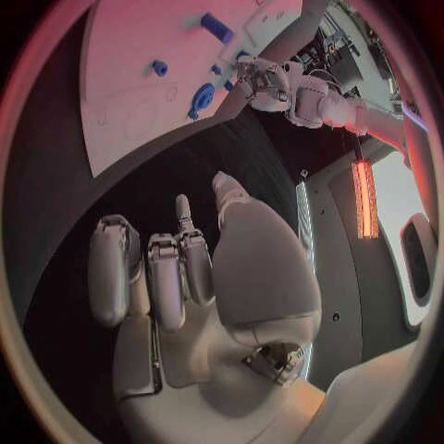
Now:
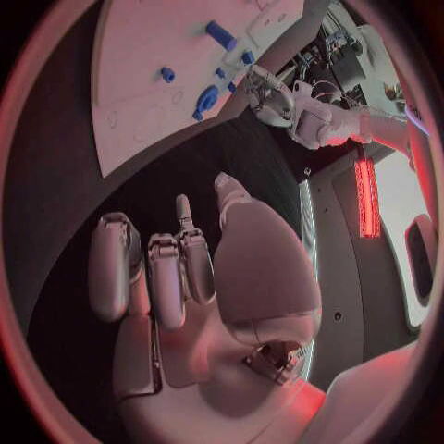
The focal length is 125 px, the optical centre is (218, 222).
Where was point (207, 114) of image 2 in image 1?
[203, 113]
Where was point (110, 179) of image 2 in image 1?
[101, 180]
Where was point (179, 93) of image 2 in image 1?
[173, 90]
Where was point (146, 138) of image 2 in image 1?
[139, 136]
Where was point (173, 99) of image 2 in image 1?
[166, 96]
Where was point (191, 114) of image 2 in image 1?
[186, 112]
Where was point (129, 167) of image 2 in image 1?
[122, 167]
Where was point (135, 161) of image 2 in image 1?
[128, 160]
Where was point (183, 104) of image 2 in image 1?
[178, 102]
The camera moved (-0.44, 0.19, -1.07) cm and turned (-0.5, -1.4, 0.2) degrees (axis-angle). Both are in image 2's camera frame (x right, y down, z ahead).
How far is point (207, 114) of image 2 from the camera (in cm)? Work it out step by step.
In image 1: (203, 113)
Lens distortion: too large to triangulate
Depth ≈ 33.4 cm
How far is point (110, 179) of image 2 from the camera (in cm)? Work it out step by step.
In image 1: (101, 180)
Lens distortion: too large to triangulate
Depth ≈ 18.0 cm
